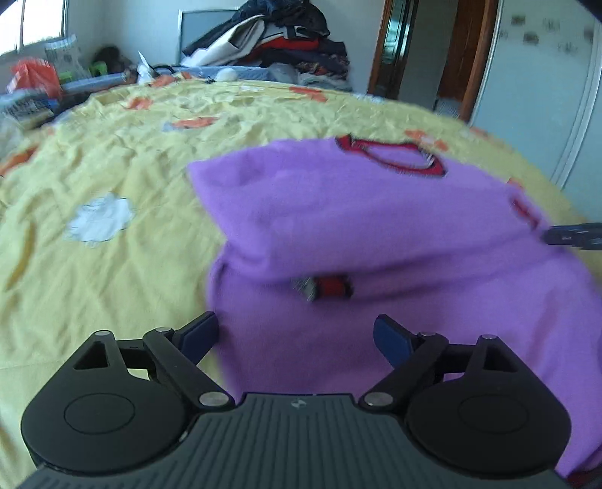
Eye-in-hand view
- Depth of the purple shirt at (x=376, y=225) from the viewer? If it isn't there, say "absent".
- About 23.2 centimeters.
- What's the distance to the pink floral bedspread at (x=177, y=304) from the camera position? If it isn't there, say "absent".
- absent
- what depth is the rumpled yellow bedspread at (x=112, y=263) at
If it isn't there, say "absent".
- It's about 16.9 centimeters away.
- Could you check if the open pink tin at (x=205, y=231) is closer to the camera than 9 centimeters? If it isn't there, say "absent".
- absent
- Where in the image do you see the wood-framed doorway, and how far from the camera (in cm)? If it isn't there, say "absent".
- (x=414, y=49), 293.1 centimeters
